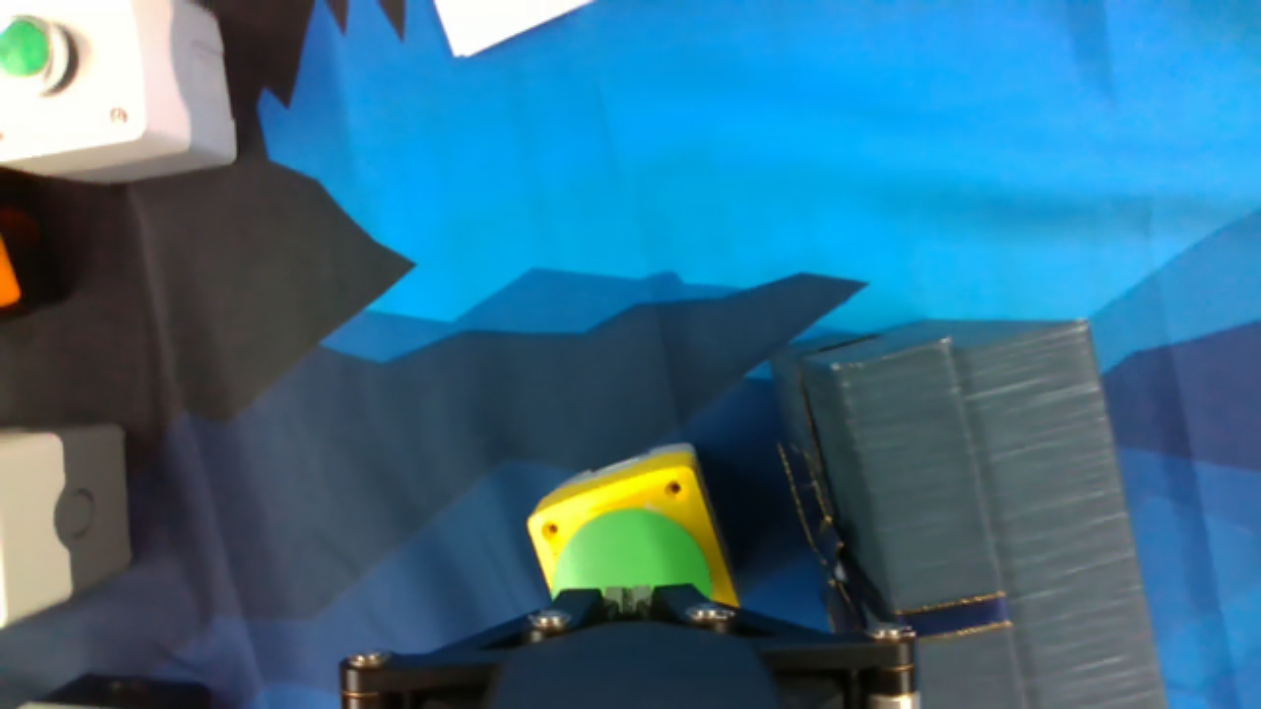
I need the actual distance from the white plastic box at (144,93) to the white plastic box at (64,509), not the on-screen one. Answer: 188 millimeters
